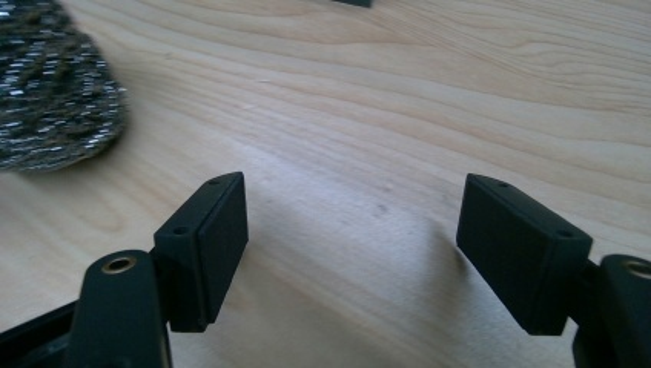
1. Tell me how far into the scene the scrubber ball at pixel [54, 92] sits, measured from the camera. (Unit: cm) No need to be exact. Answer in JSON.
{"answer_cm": 11}
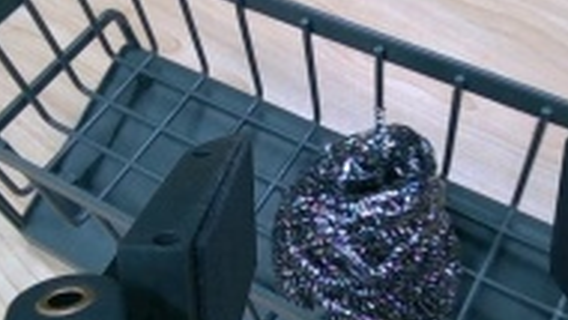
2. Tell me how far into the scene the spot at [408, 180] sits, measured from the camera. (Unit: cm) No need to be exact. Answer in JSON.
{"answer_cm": 17}
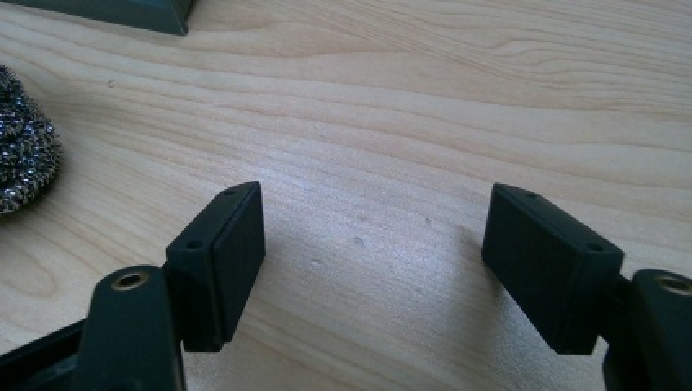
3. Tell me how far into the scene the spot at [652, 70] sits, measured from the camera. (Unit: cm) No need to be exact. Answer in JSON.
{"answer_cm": 14}
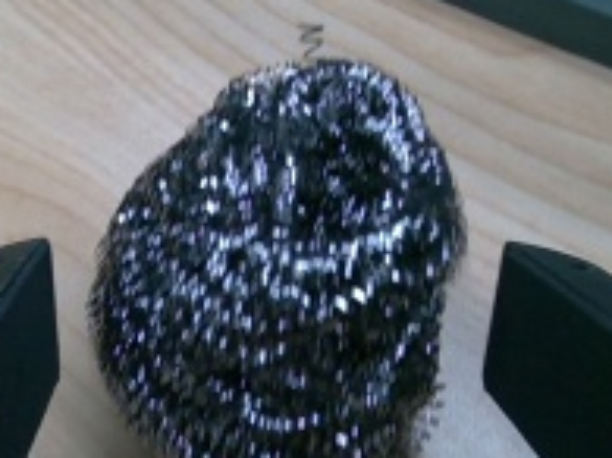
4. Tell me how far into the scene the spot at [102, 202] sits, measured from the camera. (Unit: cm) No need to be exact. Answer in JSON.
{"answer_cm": 14}
